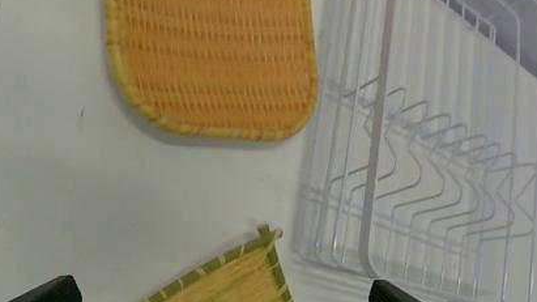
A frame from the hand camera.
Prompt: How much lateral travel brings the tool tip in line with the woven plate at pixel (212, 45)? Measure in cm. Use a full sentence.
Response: The sideways correction needed to align the end effector with the woven plate at pixel (212, 45) is 2.2cm left.

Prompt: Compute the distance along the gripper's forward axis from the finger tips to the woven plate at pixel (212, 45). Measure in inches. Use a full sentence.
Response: Along the tool axis, the woven plate at pixel (212, 45) sits beyond the tool tip by 12.0in.

